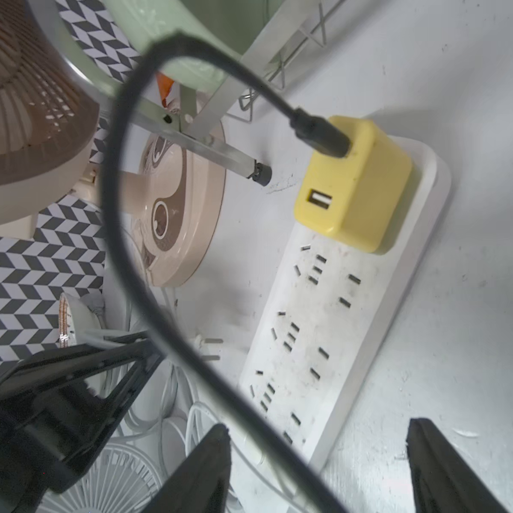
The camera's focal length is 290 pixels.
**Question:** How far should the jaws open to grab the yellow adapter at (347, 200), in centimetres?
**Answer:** about 3.9 centimetres

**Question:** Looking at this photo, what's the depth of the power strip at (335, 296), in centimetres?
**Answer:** about 14.9 centimetres

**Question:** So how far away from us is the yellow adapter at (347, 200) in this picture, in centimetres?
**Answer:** about 10.0 centimetres

